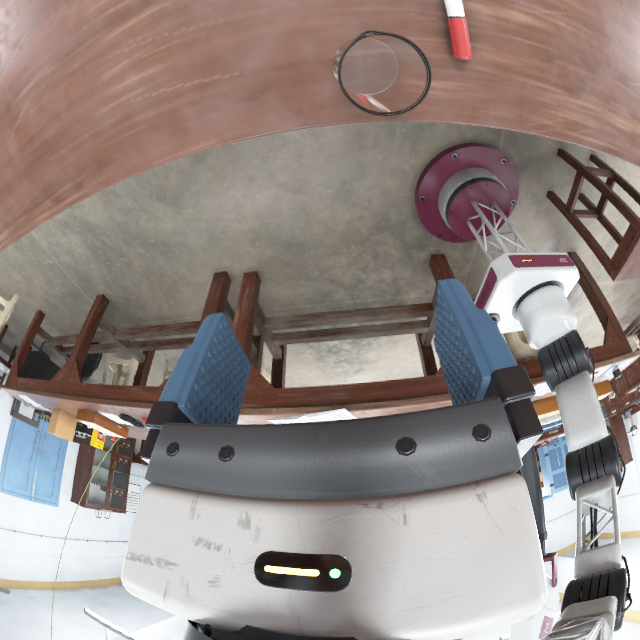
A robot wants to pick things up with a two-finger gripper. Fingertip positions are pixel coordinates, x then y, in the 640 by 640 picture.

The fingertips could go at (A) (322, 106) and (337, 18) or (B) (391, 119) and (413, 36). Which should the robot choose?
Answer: B

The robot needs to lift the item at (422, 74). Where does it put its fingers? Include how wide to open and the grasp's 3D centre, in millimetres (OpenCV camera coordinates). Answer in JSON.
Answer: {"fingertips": [[356, 115], [400, 29]], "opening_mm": 90, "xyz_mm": [47, -202, 168]}

